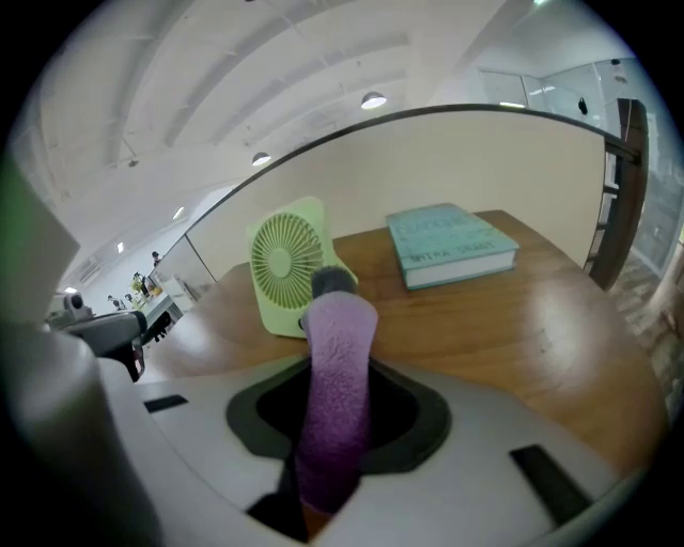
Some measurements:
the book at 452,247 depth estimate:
19 centimeters
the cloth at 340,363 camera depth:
8 centimeters
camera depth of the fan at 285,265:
18 centimeters
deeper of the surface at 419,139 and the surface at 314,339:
the surface at 419,139
